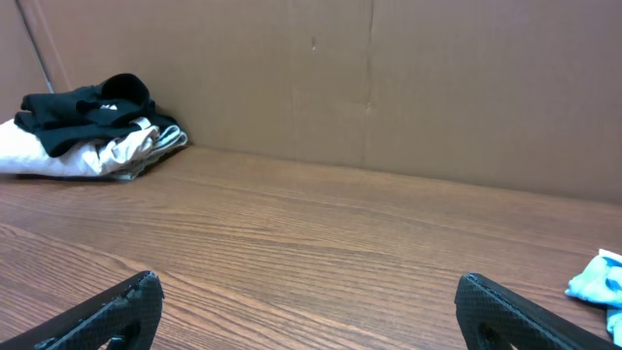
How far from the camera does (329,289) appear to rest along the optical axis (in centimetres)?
34.8

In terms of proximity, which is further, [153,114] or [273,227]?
[153,114]

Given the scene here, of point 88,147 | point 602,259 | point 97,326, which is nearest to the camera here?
point 97,326

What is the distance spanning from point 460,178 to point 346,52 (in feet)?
1.03

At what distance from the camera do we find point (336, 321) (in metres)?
0.31

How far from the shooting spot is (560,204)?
515 mm

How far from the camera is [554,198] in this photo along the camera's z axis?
53.2 cm

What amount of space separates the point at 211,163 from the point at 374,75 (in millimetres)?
375

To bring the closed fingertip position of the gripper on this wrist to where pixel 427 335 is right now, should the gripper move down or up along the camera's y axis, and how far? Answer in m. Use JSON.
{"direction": "down", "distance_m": 0.118}

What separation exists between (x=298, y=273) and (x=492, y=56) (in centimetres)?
43.5

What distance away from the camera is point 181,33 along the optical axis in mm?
637

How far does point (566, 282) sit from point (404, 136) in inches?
12.72

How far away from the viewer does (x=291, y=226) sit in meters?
0.46

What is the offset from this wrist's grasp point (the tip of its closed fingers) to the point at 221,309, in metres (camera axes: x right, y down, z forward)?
(-0.089, 0.105, 0.227)

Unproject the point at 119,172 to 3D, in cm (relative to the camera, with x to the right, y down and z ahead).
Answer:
(-35.6, -0.2, 58.9)

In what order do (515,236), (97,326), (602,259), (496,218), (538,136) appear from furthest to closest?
(538,136) > (496,218) > (515,236) > (602,259) > (97,326)

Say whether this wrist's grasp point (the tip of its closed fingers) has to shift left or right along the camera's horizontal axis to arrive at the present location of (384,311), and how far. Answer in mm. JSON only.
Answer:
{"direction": "right", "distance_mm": 78}

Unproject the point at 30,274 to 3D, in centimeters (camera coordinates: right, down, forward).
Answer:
(-32.6, 11.9, 36.7)

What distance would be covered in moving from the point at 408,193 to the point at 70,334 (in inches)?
21.18

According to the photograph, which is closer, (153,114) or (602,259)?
(602,259)

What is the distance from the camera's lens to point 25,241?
0.42 meters

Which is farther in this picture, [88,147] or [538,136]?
[88,147]

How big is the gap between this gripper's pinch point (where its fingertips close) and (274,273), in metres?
0.29

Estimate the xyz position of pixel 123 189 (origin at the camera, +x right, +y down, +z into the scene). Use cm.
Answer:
(-33.2, 2.8, 56.5)

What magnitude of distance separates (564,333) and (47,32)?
1068 mm

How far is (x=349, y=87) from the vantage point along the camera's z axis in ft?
1.89

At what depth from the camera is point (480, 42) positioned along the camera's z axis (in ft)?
1.57
